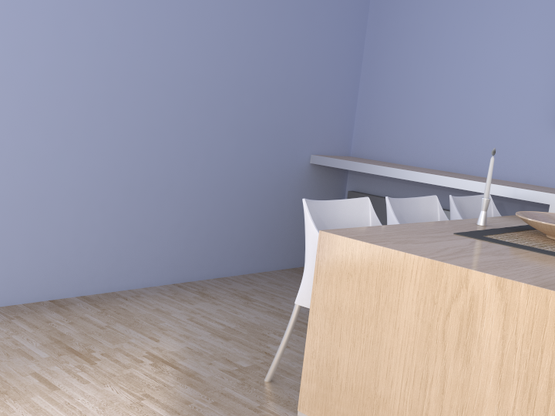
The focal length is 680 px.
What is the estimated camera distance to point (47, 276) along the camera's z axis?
3606 millimetres

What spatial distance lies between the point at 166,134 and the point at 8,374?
1786 millimetres

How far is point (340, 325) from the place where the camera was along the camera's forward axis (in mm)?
2405

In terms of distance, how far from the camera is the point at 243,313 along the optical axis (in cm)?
377

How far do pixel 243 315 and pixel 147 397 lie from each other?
1.22 metres

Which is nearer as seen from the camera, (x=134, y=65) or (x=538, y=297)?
(x=538, y=297)

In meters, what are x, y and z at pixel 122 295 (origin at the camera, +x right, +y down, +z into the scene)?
(-0.89, 0.50, 3.87)

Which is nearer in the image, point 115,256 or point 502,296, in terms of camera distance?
point 502,296

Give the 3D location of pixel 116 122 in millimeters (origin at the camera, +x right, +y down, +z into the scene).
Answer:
(-880, -463, 3751)

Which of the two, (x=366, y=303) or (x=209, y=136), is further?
(x=209, y=136)

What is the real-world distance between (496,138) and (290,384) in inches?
95.5

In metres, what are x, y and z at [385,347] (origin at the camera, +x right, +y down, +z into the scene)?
(0.36, 0.47, 2.27)

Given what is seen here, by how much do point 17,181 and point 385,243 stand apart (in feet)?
6.51

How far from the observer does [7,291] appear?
3.46m

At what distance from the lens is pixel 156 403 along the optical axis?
253 centimetres

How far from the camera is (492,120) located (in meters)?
4.48

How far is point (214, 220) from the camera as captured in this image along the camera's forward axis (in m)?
4.39

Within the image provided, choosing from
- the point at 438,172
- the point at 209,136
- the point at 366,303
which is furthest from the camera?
the point at 438,172

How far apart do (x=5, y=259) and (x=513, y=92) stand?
3.18m

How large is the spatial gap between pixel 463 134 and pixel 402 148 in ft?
1.59

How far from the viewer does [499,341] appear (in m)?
1.99

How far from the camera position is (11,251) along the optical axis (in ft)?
11.3

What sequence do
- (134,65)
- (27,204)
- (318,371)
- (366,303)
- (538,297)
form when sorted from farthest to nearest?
(134,65), (27,204), (318,371), (366,303), (538,297)
